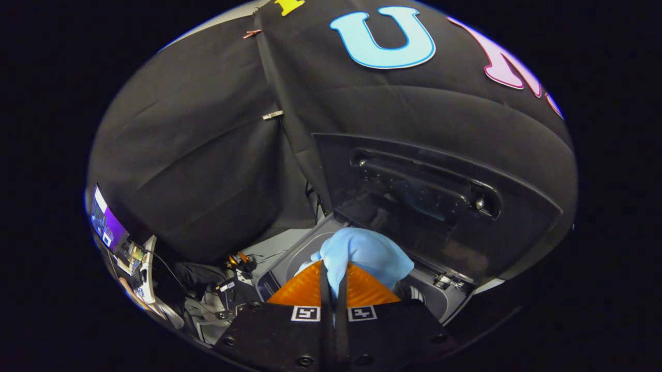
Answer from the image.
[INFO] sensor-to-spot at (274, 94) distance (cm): 69.2
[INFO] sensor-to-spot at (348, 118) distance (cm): 57.2
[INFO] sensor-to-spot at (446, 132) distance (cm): 36.0
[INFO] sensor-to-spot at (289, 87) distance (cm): 63.4
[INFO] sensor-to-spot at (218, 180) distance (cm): 73.7
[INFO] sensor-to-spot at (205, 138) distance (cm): 59.4
